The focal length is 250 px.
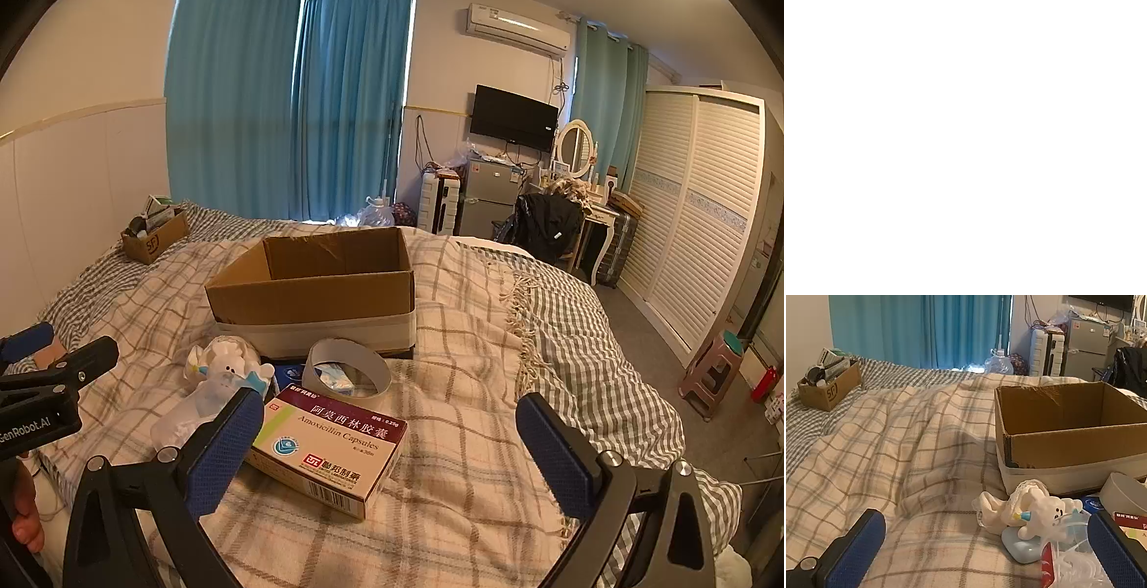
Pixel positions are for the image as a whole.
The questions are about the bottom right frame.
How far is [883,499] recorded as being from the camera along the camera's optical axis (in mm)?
431

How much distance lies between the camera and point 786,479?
1.426ft

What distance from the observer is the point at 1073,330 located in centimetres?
193.2

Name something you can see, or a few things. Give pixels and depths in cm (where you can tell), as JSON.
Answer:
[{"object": "smaller cardboard box", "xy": [830, 385], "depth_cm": 70.9}, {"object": "grey tape ring", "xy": [1130, 492]}]

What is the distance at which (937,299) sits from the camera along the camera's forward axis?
230.5 centimetres

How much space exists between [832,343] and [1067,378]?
1.057 metres

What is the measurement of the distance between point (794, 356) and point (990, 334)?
6.934ft

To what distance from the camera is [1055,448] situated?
26.6 centimetres

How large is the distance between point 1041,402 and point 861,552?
40.8cm

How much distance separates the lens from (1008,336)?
243.3 centimetres

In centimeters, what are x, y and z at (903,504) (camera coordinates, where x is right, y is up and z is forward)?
(-11.1, -10.8, 41.0)

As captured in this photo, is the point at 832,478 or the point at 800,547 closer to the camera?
the point at 800,547

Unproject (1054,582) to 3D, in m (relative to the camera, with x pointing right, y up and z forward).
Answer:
(0.064, -0.106, 0.154)

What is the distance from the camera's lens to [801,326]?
76.0 cm

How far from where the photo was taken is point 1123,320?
2010 mm

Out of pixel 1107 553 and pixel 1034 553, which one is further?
pixel 1034 553

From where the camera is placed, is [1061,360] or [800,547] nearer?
[800,547]

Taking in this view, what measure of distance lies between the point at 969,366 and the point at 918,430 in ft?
7.267
